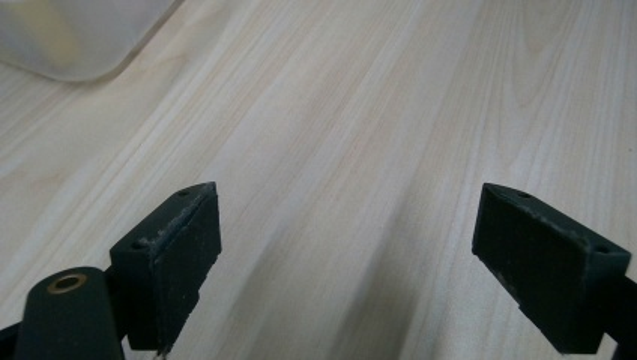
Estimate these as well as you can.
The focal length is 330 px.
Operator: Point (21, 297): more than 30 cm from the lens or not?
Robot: no
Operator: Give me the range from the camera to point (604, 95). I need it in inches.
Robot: 6.8 in
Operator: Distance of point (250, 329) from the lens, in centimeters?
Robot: 11.5 cm
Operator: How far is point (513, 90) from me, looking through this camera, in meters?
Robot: 0.172 m
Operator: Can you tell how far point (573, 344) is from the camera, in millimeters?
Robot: 67 mm
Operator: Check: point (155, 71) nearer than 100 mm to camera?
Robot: no
